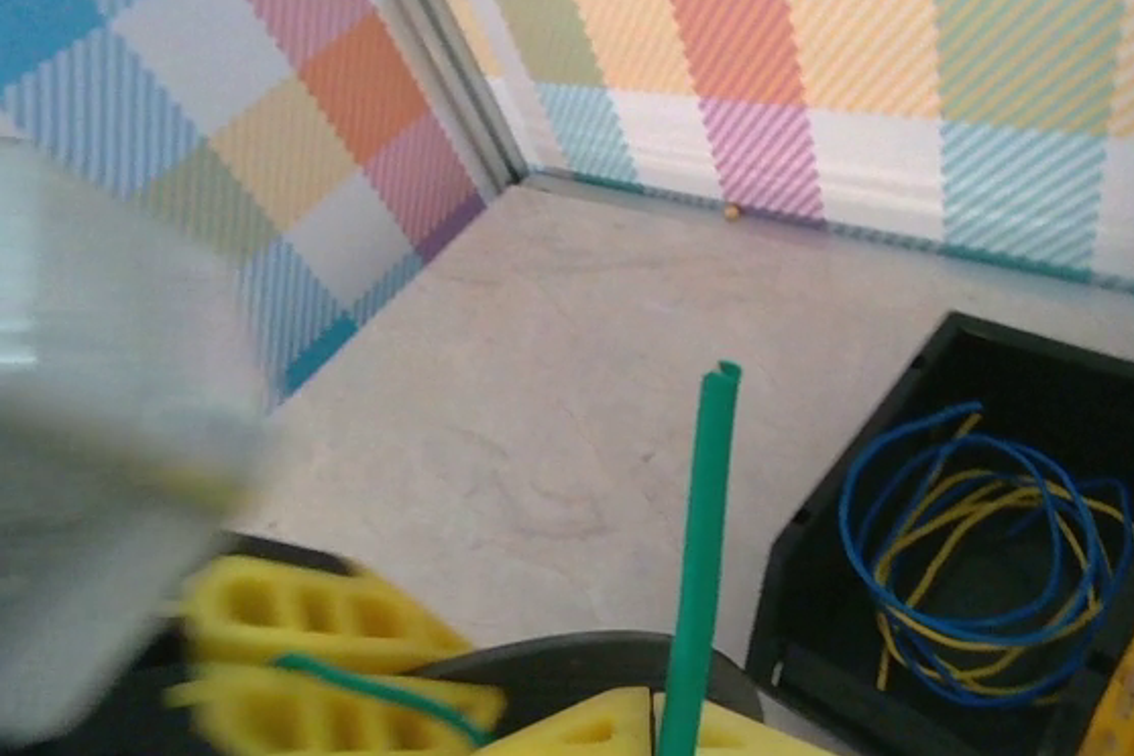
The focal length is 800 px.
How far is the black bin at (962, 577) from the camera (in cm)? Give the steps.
Actual size: about 18.0 cm
Edges: (873, 755), (1077, 349)
Size in the image = sqrt((1077 - 873)^2 + (755 - 349)^2) = 454 px
Distance from the camera = focal length * actual size / size in the image = 800 * 18.0 / 454 = 31.7 cm
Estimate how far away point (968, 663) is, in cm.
31.8
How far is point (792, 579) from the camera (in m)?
0.317
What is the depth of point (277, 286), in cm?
65.1
